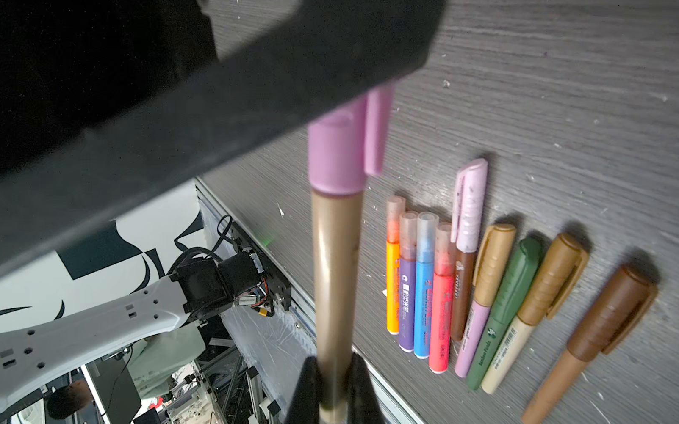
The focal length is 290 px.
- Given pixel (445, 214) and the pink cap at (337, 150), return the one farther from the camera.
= pixel (445, 214)
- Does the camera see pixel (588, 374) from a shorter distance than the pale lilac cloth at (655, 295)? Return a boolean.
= not found
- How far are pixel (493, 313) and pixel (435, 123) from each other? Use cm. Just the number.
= 12.7
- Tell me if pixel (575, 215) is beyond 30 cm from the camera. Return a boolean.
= false
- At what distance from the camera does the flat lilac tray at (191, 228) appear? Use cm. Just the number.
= no flat lilac tray visible
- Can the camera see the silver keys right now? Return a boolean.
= false
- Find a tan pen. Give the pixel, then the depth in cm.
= (333, 280), 6.8 cm
